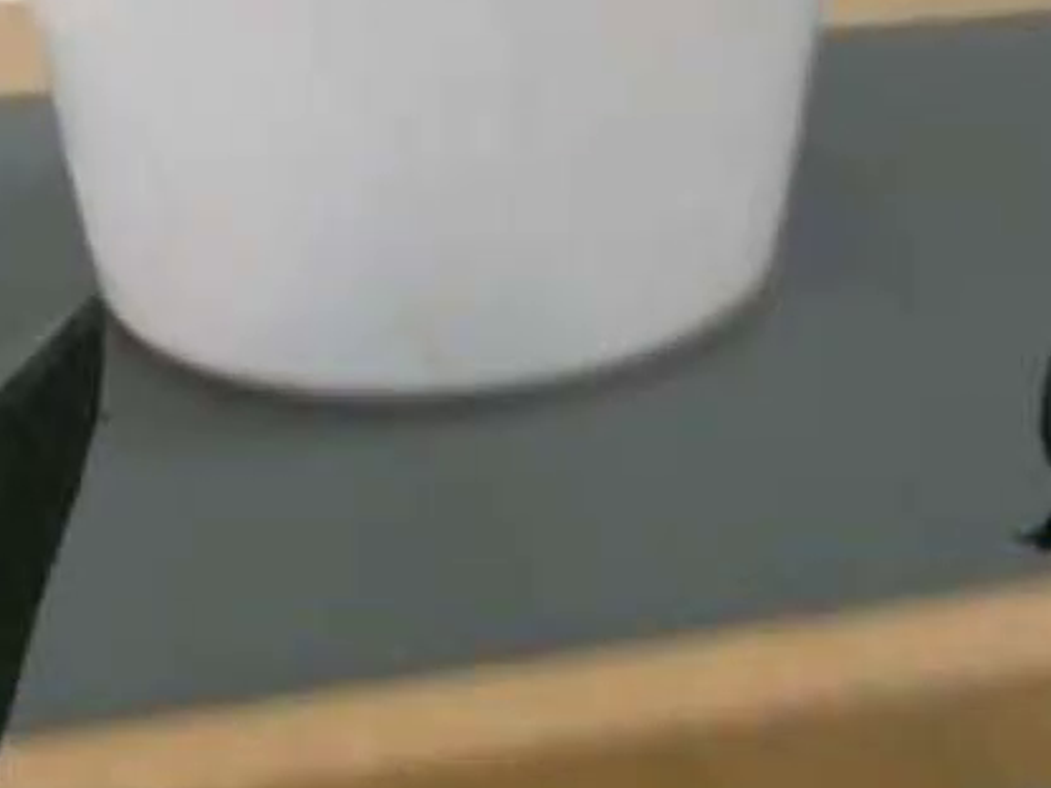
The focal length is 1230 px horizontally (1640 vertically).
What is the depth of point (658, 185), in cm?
26.7
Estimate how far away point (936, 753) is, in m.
0.202
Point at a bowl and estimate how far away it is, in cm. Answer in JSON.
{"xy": [430, 102], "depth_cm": 24.3}
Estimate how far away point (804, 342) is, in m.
0.296
